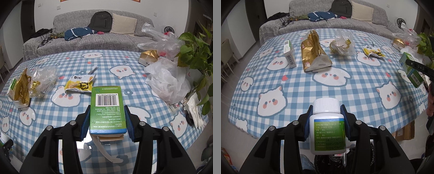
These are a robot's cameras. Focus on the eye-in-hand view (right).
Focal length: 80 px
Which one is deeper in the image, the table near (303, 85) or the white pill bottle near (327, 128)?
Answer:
The table.
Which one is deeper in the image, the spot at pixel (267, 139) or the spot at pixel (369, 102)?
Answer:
The spot at pixel (369, 102).
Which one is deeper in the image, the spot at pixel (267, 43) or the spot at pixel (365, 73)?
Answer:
The spot at pixel (267, 43).
